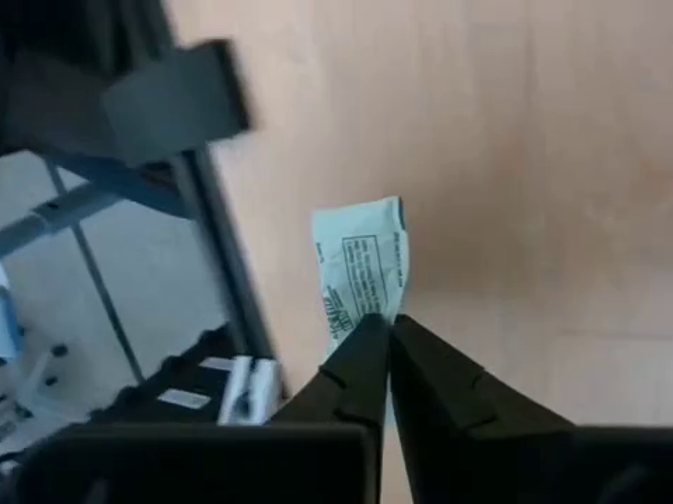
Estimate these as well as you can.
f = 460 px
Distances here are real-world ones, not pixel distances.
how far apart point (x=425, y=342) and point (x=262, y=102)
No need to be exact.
The estimated distance from point (x=262, y=102) to point (x=425, y=342) is 8 centimeters.
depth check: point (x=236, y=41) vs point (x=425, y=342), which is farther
From the camera's viewpoint, the farther of point (x=236, y=41) and point (x=425, y=342) is point (x=236, y=41).
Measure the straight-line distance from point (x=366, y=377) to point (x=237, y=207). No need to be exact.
The vector from point (x=366, y=377) to point (x=237, y=207) has a length of 9 centimeters.
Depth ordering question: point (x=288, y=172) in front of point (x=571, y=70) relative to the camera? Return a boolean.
False
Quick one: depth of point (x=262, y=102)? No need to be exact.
The z-distance from the camera to point (x=262, y=102) is 13 centimeters.
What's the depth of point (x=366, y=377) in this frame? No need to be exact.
The distance between the camera and point (x=366, y=377) comes out to 7 centimeters.
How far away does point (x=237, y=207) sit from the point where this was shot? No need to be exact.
Judging by eye, point (x=237, y=207) is 15 centimeters from the camera.
